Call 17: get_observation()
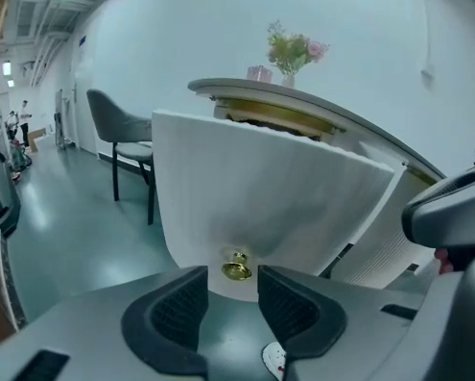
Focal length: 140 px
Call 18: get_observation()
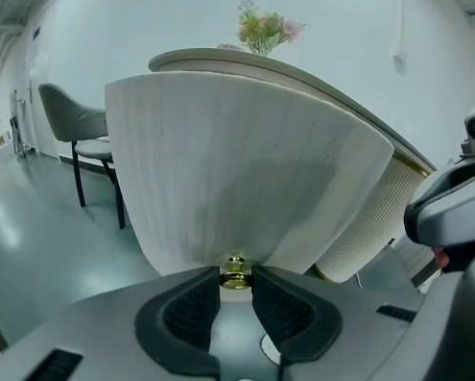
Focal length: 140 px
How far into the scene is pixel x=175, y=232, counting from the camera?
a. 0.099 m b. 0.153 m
a.
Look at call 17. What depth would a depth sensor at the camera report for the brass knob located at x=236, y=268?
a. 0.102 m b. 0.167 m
a.
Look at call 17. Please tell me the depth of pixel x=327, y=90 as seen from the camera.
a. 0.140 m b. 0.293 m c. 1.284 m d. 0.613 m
d.
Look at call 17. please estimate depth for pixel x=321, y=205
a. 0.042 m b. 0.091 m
b.
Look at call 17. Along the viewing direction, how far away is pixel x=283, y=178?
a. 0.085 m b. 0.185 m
a.
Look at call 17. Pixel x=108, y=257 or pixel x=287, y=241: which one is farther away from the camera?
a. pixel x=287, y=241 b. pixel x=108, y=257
b.
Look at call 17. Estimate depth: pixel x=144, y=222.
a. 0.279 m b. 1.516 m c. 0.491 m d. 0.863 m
d.
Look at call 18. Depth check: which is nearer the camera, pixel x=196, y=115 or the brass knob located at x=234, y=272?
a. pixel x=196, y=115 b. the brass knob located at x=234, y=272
a.
